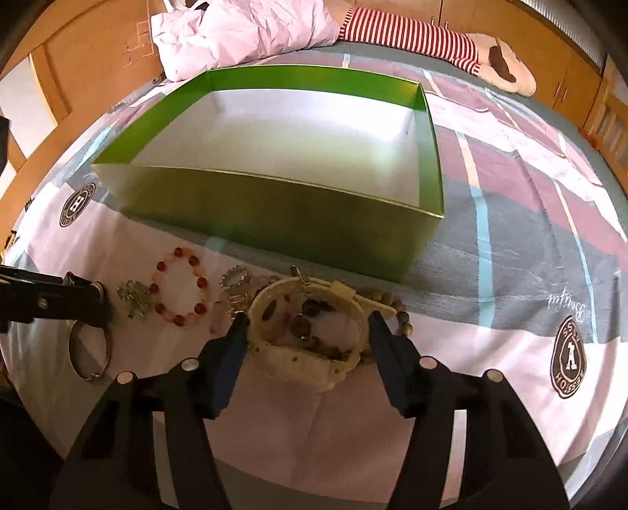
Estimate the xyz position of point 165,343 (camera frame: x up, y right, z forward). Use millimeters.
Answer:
(-62, -102, 140)

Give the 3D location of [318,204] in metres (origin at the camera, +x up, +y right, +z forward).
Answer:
(0.025, 0.004, 0.117)

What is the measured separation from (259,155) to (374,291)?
179 millimetres

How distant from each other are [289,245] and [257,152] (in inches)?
5.43

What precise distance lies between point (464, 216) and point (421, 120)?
97mm

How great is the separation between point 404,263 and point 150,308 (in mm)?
183

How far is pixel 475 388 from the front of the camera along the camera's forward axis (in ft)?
0.198

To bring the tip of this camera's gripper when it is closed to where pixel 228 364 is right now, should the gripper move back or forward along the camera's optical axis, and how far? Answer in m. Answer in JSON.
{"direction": "back", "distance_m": 0.047}

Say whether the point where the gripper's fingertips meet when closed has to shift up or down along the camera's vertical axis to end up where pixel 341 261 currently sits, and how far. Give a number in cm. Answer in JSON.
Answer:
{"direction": "up", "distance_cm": 3.3}

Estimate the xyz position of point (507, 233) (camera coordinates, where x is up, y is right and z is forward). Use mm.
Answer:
(22, 196, 181)

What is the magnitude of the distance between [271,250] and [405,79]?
231 millimetres

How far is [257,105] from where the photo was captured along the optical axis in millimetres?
276

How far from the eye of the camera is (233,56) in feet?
1.417

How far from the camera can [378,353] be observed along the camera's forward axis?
9.4 cm

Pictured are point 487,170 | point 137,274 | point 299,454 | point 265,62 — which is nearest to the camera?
point 299,454

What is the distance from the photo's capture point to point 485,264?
165mm

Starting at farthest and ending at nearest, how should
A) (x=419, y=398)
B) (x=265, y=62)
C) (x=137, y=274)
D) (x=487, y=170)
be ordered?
(x=265, y=62)
(x=487, y=170)
(x=137, y=274)
(x=419, y=398)

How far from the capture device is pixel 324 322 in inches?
5.87

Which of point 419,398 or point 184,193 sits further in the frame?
point 184,193

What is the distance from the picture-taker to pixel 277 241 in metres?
0.160

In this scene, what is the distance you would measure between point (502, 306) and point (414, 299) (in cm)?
8.3

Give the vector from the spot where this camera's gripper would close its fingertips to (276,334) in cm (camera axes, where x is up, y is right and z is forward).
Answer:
(-1.3, -2.2, 1.6)

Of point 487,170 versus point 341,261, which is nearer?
point 341,261

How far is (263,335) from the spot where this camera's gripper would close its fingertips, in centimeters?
3.6

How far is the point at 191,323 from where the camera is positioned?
5.85 inches

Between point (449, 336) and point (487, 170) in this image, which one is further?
point (487, 170)

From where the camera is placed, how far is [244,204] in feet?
0.441
